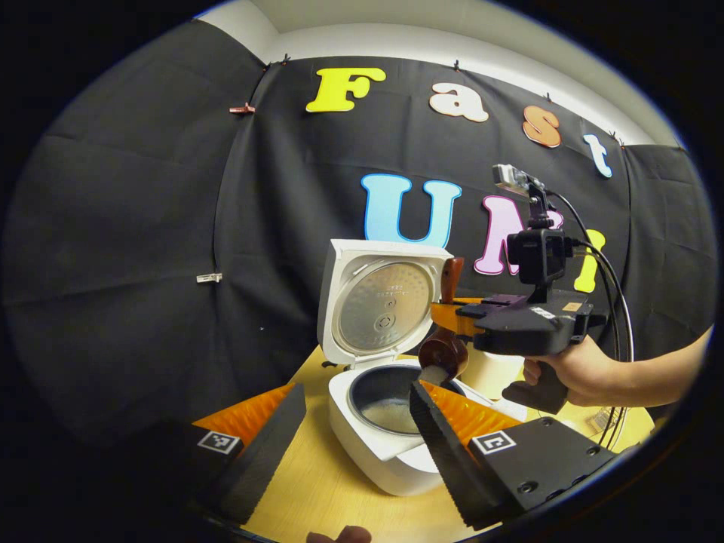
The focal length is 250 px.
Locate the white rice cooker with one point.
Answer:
[384, 453]

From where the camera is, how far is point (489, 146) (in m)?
0.68

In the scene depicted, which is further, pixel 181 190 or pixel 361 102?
pixel 361 102

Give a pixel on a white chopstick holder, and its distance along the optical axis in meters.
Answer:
(494, 372), 0.464 meters

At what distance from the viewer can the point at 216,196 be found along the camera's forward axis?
27.61 inches

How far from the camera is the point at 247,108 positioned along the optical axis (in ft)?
2.13

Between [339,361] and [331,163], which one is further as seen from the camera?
[331,163]

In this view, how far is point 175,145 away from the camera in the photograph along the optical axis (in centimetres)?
46.4

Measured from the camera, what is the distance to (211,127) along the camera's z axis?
0.57 meters

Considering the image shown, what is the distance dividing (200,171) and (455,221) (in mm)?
867

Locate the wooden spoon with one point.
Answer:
(441, 350)

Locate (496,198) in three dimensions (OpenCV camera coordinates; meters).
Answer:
(0.463, -0.285, 0.702)

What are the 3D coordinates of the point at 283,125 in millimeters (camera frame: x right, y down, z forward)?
(-285, -620, 711)

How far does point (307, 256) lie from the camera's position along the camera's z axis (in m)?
0.78

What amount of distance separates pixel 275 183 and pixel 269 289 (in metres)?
0.43

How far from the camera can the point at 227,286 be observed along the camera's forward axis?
2.566 feet

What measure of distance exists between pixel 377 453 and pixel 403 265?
31.6cm

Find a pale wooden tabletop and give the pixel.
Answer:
(316,489)

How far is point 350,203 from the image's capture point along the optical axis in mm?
752

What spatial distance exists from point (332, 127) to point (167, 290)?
823mm

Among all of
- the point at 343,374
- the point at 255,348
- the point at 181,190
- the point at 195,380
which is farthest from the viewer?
the point at 255,348
